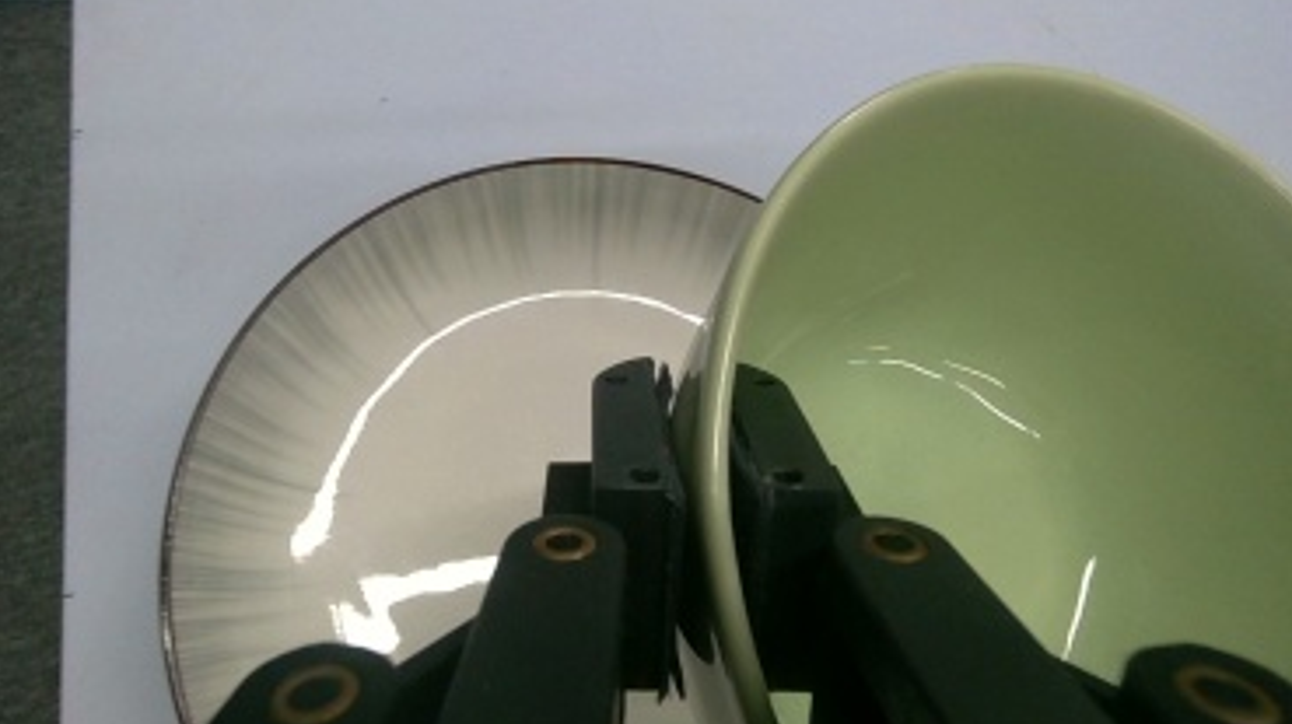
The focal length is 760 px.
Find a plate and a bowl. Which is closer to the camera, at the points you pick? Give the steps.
Plate: at (397, 403), depth ≈ 18.0 cm
Bowl: at (1034, 285), depth ≈ 12.1 cm
Depths: 12.1 < 18.0
Closer: bowl
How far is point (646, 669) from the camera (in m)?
0.075
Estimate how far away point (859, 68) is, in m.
0.272
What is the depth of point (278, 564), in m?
0.157
